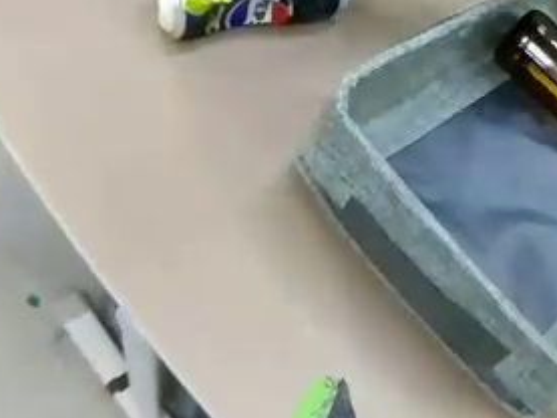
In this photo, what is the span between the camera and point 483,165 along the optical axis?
19.65 inches

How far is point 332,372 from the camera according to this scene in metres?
0.411

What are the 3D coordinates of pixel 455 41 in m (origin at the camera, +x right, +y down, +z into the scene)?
(0.121, -0.117, 0.486)

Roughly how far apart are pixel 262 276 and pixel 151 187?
0.277 feet

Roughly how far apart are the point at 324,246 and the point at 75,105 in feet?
0.587

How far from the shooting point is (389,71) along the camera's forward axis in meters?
0.451

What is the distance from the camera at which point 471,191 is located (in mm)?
487

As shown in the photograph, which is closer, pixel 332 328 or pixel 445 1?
pixel 332 328

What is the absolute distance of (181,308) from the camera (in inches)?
16.04

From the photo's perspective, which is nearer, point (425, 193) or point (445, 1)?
point (425, 193)

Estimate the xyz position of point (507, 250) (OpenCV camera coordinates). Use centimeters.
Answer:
(15.3, 2.8, 47.3)

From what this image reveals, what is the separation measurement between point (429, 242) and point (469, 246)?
0.080 meters

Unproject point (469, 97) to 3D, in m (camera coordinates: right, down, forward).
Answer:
(0.141, -0.083, 0.524)

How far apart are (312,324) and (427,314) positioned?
0.071 meters

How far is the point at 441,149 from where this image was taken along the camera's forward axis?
49.6 centimetres

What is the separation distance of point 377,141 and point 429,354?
0.145m

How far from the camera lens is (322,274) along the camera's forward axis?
436 mm

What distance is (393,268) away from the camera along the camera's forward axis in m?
0.434

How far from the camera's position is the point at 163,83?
18.60 inches

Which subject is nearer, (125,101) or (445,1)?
(125,101)

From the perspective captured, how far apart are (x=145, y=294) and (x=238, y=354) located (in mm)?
62
